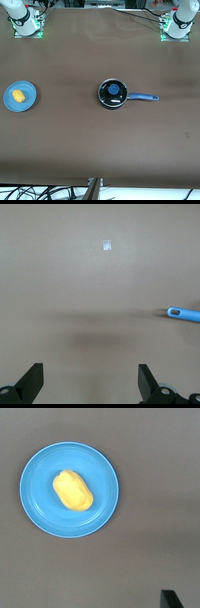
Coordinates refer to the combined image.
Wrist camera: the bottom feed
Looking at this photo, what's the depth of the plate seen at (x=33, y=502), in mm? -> About 572 millimeters.
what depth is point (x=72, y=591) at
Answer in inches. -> The camera is 25.2 inches from point (x=72, y=591).
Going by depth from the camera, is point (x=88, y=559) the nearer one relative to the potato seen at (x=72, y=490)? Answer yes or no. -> No.
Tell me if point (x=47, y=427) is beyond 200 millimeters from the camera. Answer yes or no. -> Yes.
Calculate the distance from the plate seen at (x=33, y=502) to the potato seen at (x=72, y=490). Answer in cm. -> It's about 10.1 centimeters.
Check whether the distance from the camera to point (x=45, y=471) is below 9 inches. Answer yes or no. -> No.
